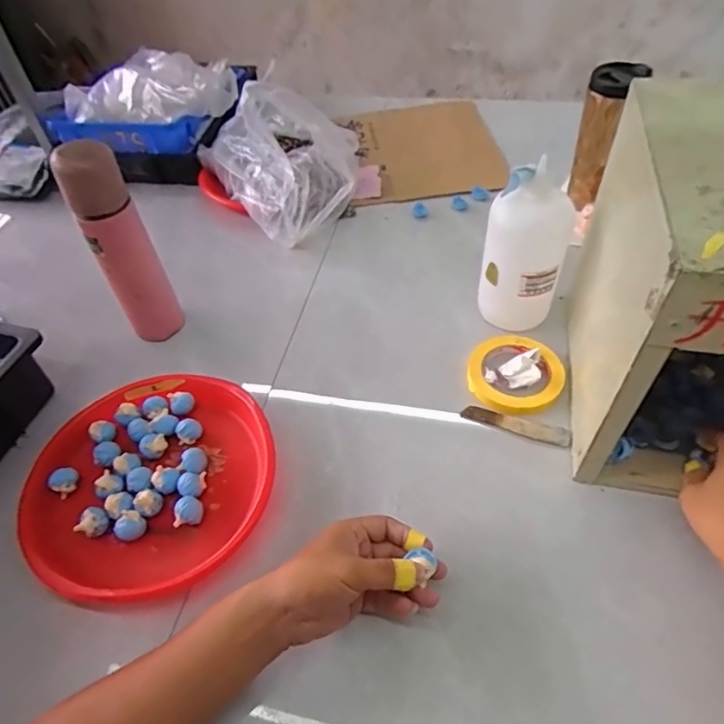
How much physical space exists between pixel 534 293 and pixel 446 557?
31.8 centimetres

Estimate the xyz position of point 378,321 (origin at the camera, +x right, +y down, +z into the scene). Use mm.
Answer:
(23, -55, 713)

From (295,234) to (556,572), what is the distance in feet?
1.912

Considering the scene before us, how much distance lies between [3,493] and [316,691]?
381 millimetres

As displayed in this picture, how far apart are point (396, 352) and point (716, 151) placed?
0.383m

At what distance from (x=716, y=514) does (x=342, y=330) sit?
1.479ft

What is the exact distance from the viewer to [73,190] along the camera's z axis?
0.515m

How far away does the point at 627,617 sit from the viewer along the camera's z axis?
449mm

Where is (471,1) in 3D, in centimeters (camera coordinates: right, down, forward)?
(37.1, -122.8, 179.7)

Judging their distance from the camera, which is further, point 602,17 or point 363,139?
point 602,17

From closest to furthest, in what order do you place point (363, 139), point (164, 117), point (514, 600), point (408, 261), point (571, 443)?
point (514, 600), point (571, 443), point (408, 261), point (164, 117), point (363, 139)

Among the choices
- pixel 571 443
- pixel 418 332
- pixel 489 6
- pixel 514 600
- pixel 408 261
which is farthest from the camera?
pixel 489 6

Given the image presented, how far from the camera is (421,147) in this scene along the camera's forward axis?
98.0 cm

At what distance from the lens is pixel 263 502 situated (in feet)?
1.717

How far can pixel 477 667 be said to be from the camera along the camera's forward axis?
45.2 centimetres

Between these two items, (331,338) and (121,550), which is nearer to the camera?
(121,550)

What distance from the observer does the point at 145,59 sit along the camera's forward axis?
3.543 ft

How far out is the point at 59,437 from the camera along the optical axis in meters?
0.579

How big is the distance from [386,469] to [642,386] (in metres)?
0.266

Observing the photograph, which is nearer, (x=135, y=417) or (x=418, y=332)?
(x=135, y=417)

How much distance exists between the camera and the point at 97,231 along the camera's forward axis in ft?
1.888

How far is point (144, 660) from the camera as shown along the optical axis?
0.408 m

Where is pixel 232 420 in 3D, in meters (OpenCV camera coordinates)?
(-0.147, 0.066, 0.598)
